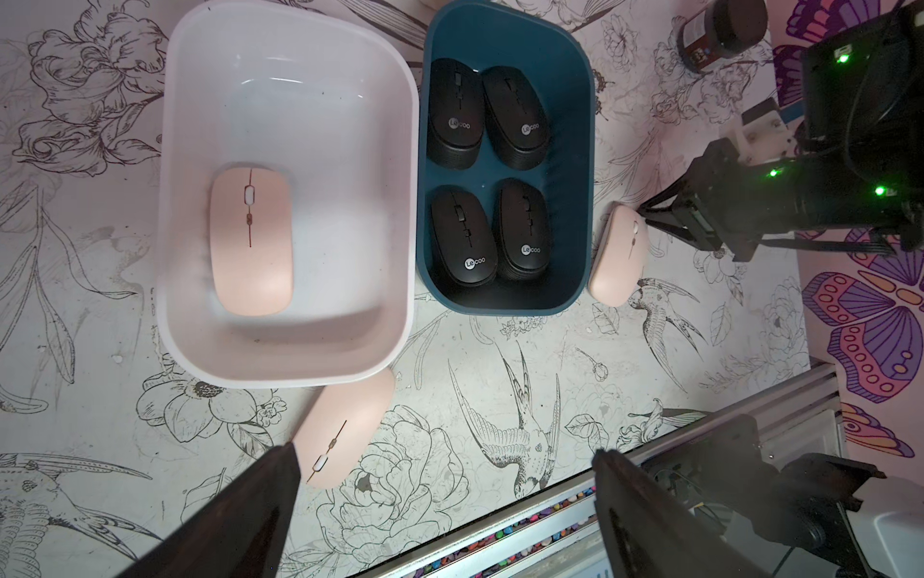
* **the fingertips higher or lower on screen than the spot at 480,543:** higher
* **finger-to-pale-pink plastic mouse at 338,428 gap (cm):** 20.6
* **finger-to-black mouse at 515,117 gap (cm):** 31.0
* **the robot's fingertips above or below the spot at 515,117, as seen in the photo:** below
